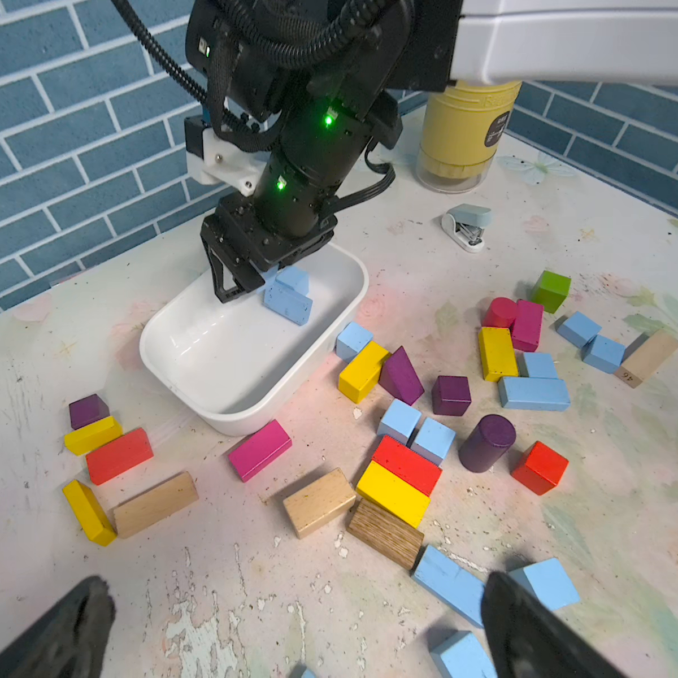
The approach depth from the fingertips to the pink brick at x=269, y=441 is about 240 mm.
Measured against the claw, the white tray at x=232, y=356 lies left.
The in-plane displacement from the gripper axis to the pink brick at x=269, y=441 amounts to 23 mm left and 146 mm down.
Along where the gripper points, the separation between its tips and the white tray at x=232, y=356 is 338 mm.
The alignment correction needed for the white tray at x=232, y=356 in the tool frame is 72 mm left and 108 mm down.
